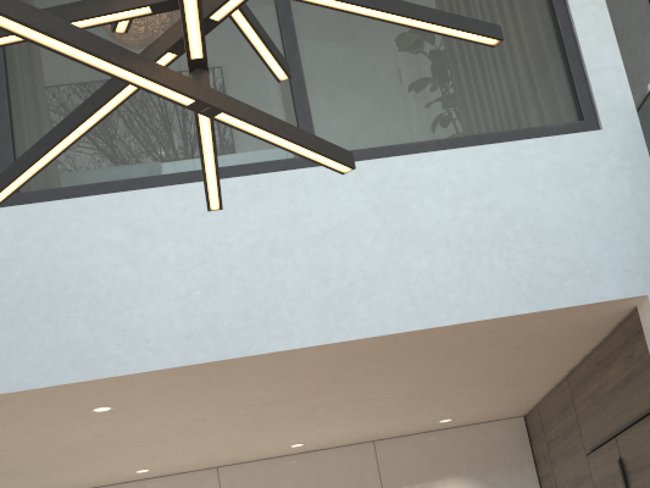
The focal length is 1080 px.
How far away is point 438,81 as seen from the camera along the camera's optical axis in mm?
4381

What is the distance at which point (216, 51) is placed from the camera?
172 inches

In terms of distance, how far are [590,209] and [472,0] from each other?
1.03 metres

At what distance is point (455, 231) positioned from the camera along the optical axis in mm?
4091

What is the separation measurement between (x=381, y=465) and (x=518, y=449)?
78cm

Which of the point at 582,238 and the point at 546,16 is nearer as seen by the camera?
the point at 582,238

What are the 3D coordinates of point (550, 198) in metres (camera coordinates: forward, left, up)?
(4.16, -0.87, 0.18)

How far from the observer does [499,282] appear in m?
4.02

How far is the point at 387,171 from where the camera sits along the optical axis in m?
4.17

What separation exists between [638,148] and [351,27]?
125 centimetres

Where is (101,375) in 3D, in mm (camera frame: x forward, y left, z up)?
(3823, 784, -463)

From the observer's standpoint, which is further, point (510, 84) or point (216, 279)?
point (510, 84)

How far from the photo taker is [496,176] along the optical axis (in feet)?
13.7

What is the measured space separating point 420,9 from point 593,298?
8.61ft

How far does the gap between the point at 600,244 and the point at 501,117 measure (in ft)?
2.15

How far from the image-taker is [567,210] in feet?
13.6

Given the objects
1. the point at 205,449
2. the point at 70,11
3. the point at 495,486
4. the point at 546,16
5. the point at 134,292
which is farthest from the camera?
the point at 495,486

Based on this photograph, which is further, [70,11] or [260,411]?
[260,411]

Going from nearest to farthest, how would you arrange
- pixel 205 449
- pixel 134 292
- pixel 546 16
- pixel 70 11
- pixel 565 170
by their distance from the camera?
pixel 70 11 → pixel 134 292 → pixel 565 170 → pixel 546 16 → pixel 205 449

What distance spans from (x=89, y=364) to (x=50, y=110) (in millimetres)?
1042

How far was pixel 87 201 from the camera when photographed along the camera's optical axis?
4.06 m

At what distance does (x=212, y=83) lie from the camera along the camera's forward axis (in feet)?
14.2

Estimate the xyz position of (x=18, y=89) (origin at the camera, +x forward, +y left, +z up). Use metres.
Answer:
(4.27, 1.17, 0.59)
